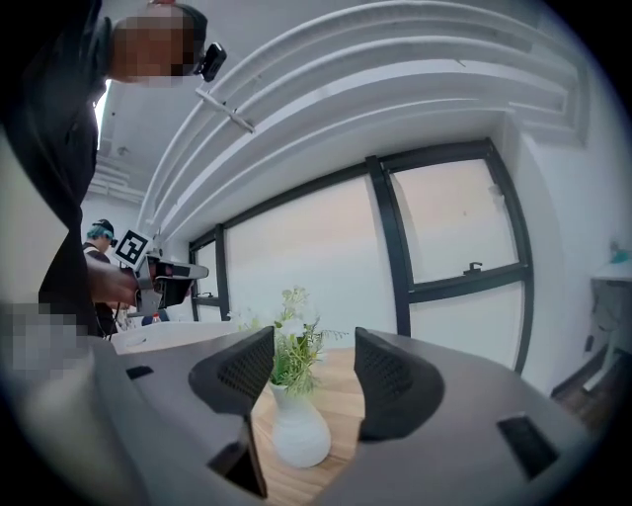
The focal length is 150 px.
What depth would a depth sensor at the camera report for the point at (317, 298)?
[1] 48 cm
[2] 102 cm
-> 2
Which is closest to the camera between the point at (408, 274) and the point at (369, 210)?
[1] the point at (408, 274)
[2] the point at (369, 210)
-> 1
what depth is the point at (194, 147) at
[1] 71 cm
[2] 39 cm
-> 1
Depth of the point at (379, 282) from the viewer?
[1] 42 cm
[2] 85 cm
-> 2
